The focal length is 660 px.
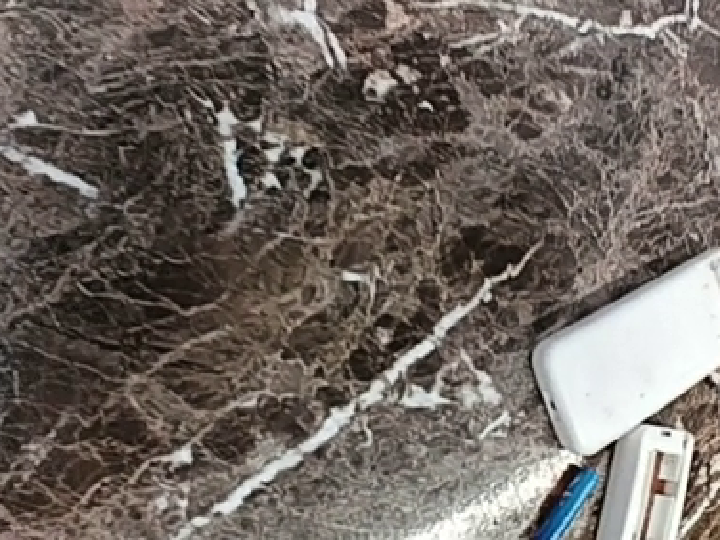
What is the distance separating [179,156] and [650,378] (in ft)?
0.72

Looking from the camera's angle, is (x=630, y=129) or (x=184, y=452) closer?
(x=184, y=452)

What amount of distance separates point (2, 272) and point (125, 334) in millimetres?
52

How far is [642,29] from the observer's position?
1.058 feet

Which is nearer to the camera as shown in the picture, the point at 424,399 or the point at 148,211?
the point at 148,211

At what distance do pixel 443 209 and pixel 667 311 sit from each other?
0.12 meters

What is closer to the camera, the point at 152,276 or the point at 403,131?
the point at 152,276

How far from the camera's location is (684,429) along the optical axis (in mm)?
296

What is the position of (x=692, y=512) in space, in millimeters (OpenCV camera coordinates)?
(170, 125, 293)

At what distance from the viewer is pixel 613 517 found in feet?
0.86

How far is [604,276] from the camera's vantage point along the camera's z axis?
11.49 inches

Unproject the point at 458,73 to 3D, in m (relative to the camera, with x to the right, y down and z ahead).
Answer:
(0.044, -0.087, 0.282)

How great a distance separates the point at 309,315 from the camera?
0.25 m

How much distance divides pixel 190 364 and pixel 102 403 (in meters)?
0.04

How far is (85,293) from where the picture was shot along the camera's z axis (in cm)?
22.5

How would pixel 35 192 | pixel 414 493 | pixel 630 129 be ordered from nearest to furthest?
pixel 35 192 < pixel 414 493 < pixel 630 129

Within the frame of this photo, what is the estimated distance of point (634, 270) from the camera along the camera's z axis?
11.72 inches

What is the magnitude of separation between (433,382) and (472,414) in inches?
0.87

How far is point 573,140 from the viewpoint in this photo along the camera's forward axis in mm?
297

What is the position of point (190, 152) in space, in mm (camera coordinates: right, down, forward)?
(-65, -45, 243)

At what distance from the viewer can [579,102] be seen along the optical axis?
30.1 cm

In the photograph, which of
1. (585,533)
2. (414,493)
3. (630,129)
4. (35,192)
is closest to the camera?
(35,192)
